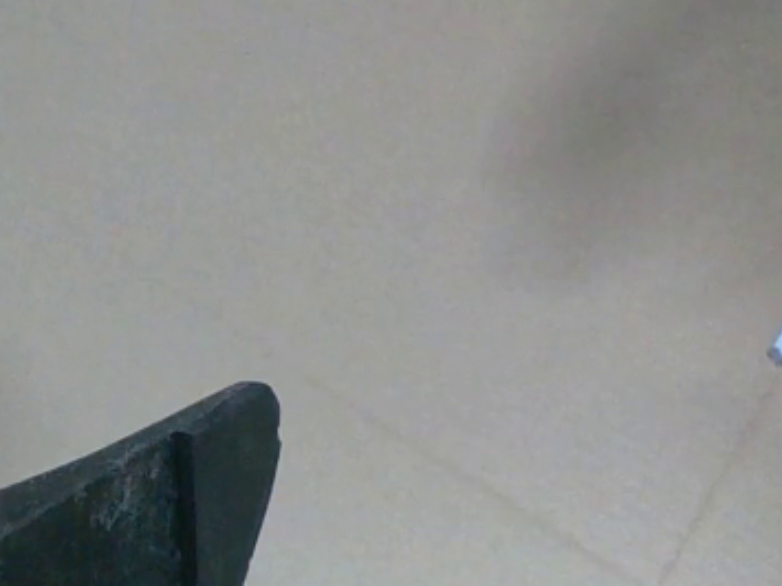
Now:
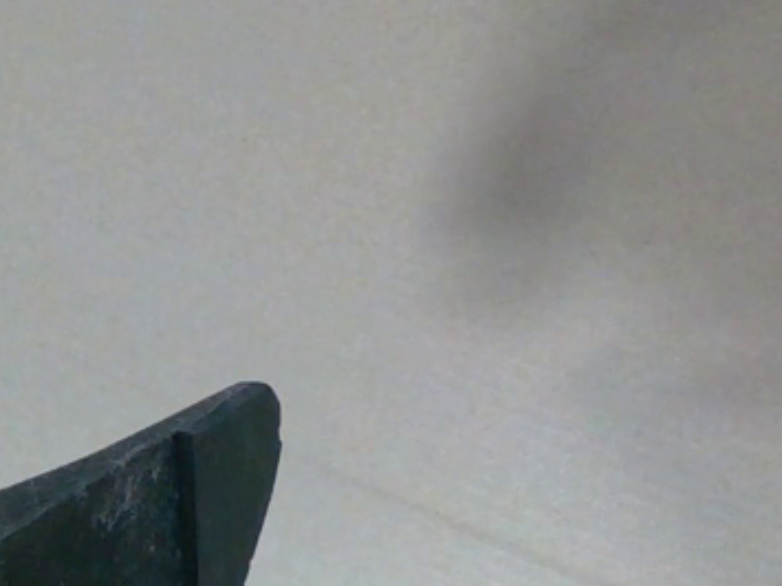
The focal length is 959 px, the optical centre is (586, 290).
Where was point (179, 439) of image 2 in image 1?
on the gripper
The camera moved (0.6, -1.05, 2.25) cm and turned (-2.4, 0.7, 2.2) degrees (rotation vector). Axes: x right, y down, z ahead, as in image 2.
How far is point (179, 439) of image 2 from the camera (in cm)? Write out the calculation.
Match in image 1: it moves with the camera, so can't triangulate
Depth ≈ 11.6 cm
